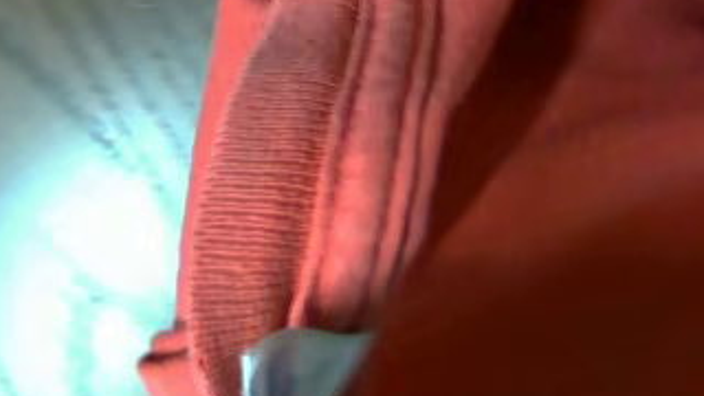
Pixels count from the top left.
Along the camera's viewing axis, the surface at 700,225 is 6.8 inches out.
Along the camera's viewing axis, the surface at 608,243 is 6.8 inches out.
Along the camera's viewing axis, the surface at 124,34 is 7.1 inches out.
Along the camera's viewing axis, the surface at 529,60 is 6.6 inches out.
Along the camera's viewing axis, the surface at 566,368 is 6.8 inches out.
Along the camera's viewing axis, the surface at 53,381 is 8.1 inches out.
